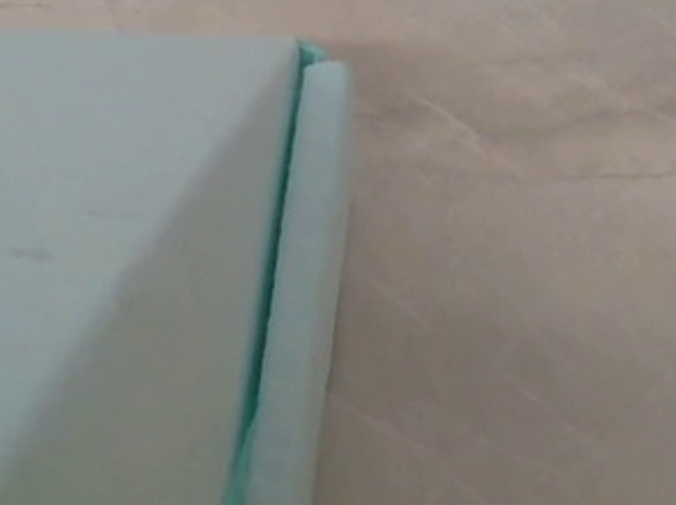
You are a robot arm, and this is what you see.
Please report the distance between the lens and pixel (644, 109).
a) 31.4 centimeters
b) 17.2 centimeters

b

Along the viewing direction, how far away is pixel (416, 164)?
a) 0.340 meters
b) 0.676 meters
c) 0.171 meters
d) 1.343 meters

c

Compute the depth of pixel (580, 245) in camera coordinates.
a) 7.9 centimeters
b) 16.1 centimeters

b

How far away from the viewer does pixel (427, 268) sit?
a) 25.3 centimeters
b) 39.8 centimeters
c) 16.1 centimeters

c

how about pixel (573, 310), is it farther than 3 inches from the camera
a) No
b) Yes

b

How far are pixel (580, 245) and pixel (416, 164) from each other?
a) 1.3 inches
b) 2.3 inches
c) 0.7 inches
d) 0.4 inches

a

